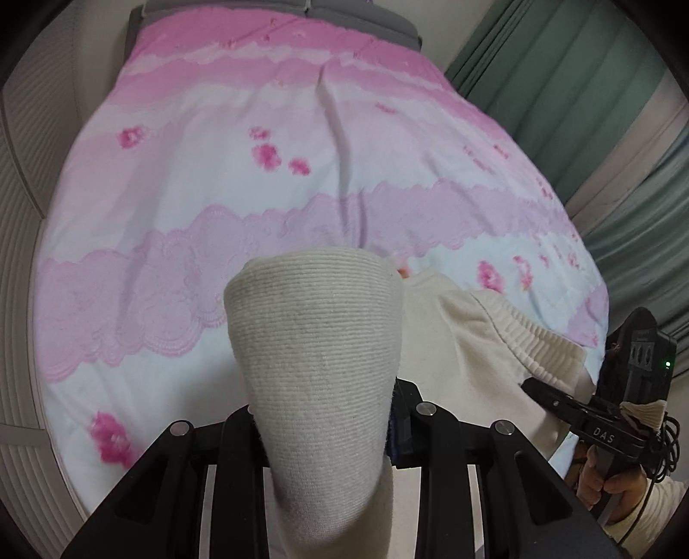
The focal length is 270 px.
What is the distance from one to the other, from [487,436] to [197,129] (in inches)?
17.72

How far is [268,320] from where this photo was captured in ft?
0.206

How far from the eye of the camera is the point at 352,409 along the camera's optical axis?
6.4 cm

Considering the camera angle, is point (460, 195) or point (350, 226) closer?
point (350, 226)

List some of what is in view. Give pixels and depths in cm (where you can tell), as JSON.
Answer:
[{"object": "bed", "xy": [258, 181], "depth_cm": 29.5}, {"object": "cream knit pants", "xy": [465, 357]}, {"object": "grey headboard", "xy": [344, 13]}]

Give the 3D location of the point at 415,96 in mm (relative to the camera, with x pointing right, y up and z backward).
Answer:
(243, 641, -666)

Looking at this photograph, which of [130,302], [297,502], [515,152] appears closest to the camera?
[297,502]

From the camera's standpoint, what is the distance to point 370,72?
67.7 cm

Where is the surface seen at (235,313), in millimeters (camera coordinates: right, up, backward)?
(-28, -6, -66)

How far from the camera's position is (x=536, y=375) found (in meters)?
0.183

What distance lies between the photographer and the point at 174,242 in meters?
0.232

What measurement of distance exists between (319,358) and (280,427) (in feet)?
0.071

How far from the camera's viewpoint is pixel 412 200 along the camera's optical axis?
0.399 meters

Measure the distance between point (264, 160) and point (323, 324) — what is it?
31.9cm

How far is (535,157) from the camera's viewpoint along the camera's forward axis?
4.639ft

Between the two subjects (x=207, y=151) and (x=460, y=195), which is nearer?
(x=207, y=151)

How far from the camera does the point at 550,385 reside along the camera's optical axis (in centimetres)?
17.1

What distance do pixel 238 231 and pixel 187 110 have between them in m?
0.298
